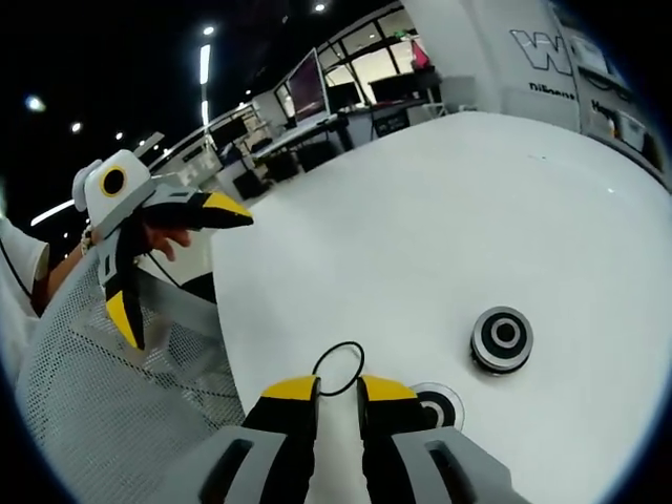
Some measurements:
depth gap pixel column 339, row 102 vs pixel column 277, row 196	1.609 metres
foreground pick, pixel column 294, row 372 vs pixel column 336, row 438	Pixel column 336, row 438
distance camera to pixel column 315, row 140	2.263 metres
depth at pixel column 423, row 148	0.414 metres
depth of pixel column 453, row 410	0.082 metres
